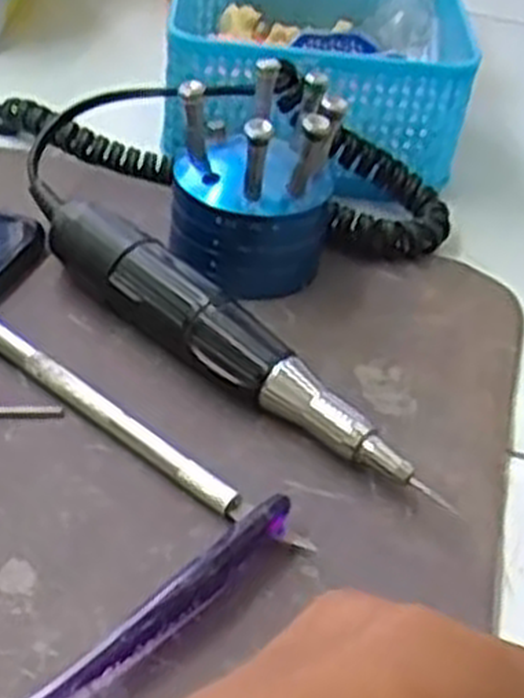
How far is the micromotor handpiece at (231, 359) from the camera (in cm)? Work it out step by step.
Endpoints: (49, 217), (448, 507)
True size ≈ 16.0 cm
Apparent size = sqrt((448 - 49)^2 + (507 - 217)^2) = 493 px
Focal length ≈ 1030 px
Depth = focal length * true size / apparent size = 1030 * 16.0 / 493 = 33.4 cm
